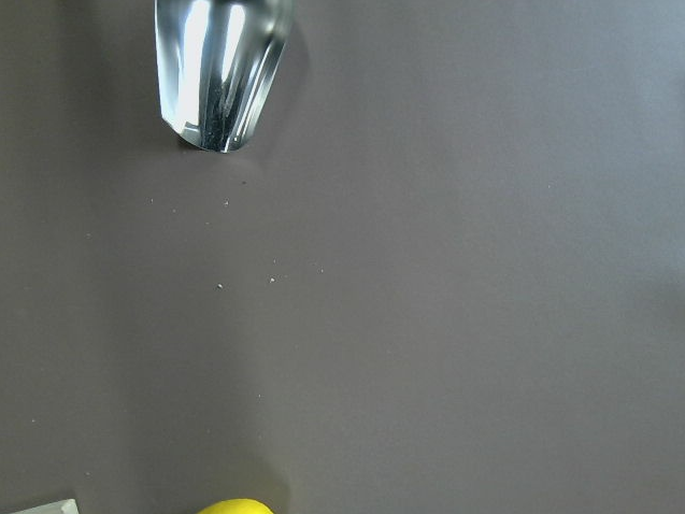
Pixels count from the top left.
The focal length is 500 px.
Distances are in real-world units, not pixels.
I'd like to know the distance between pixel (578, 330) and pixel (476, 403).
Approximately 9.4 centimetres
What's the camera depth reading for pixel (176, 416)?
Approximately 37.3 centimetres
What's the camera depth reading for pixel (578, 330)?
Approximately 37.6 centimetres
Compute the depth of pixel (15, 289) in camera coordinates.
Approximately 37.5 centimetres
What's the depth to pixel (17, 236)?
Approximately 37.6 centimetres
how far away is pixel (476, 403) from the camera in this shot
Approximately 37.4 centimetres
